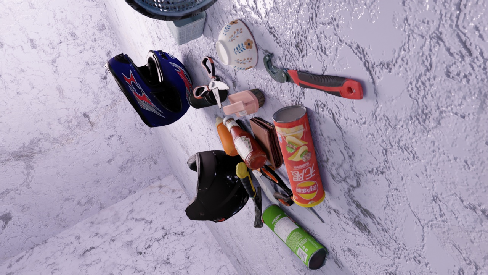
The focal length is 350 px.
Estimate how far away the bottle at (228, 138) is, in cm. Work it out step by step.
Opposite edges: (218, 116), (232, 156)
Physical span across the view ≈ 13.8 cm
Span in the image = √((232 - 218)² + (156 - 116)²) = 42 px
Depth = focal length · physical span / span in the image = 350 · 13.8 / 42 = 115.0 cm
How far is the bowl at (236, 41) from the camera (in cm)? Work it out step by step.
Opposite edges: (236, 19), (236, 69)
Physical span across the view ≈ 11.3 cm
Span in the image = 69 - 19 = 50 px
Depth = focal length · physical span / span in the image = 350 · 11.3 / 50 = 79.1 cm
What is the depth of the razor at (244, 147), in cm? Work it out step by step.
Opposite edges: (236, 119), (251, 168)
Physical span across the view ≈ 15.1 cm
Span in the image = √((251 - 236)² + (168 - 119)²) = 51 px
Depth = focal length · physical span / span in the image = 350 · 15.1 / 51 = 103.6 cm
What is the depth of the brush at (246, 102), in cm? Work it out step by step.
Opposite edges: (222, 109), (265, 97)
Physical span across the view ≈ 10.9 cm
Span in the image = √((265 - 222)² + (109 - 97)²) = 45 px
Depth = focal length · physical span / span in the image = 350 · 10.9 / 45 = 84.8 cm
